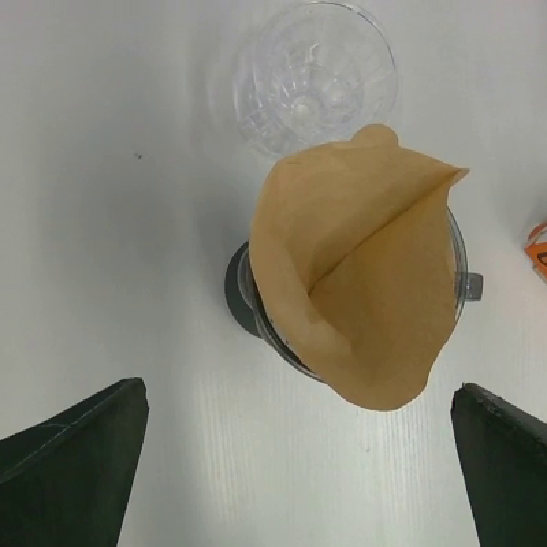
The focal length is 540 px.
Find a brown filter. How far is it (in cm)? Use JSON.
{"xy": [350, 246], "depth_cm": 27.8}
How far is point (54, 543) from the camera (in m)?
0.095
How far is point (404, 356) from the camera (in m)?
0.237
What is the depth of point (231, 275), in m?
0.436
